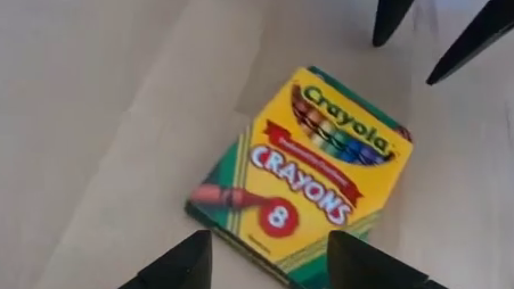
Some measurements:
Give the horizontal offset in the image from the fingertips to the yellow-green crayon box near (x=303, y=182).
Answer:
Right 0.8in
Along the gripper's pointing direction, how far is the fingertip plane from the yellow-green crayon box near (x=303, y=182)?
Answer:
~2.1in
